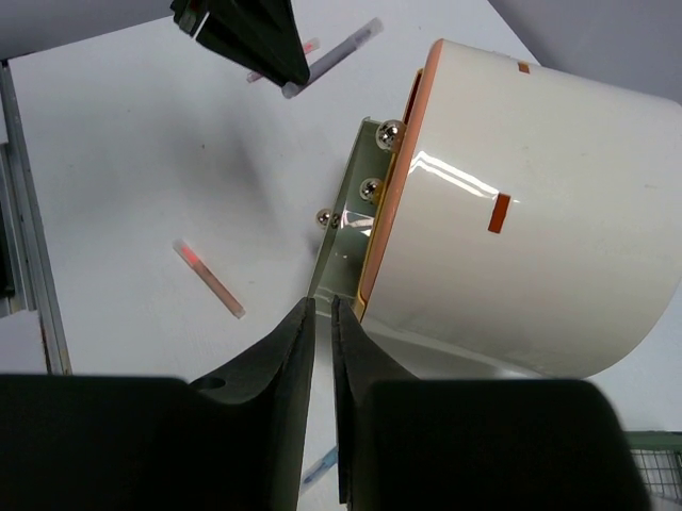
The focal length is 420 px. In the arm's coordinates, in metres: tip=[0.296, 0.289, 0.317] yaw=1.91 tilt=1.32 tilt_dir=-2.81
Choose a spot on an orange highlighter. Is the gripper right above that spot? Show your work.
Orange highlighter: at (181, 247)
Where the gripper would land: (324, 402)
Offset right in the image ~ -0.171 m
Offset up in the image ~ 0.167 m
Image right, in the arm's axes = (cos(yaw), sin(yaw)) = (cos(1.91), sin(1.91)) = (-0.333, 0.943)
Image up, in the arm's axes = (-sin(yaw), cos(yaw)) = (-0.943, -0.333)
Move = offset right * image right + offset up * image up = -0.171 * (-0.333, 0.943) + 0.167 * (-0.943, -0.333) = (-0.101, -0.217) m
New position = tip + move = (0.296, 0.289) + (-0.101, -0.217) = (0.195, 0.072) m
Distance to move = sqrt((-0.101)**2 + (-0.217)**2) = 0.239 m
Lined up (within 0.02 m)? 0.239 >= 0.02, so no
